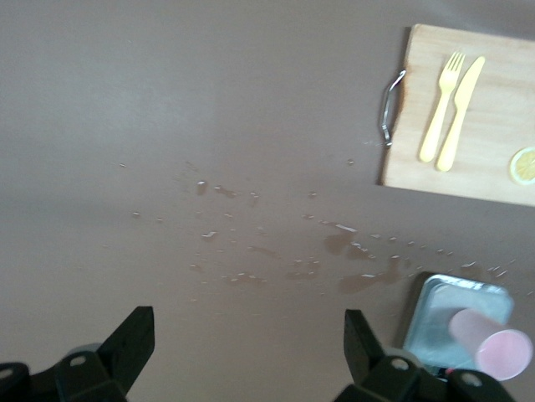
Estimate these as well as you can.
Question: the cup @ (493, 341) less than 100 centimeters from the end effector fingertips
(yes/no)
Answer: Yes

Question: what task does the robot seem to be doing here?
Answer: probably cleaning up a spill

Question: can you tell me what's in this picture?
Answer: a robot gripper is over a grey surface with spilled liquid on it, near a wooden board holding a yellow fork, a yellow knife and a lemon slice, and a metallic tray with a pink cup.

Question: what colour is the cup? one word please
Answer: pink

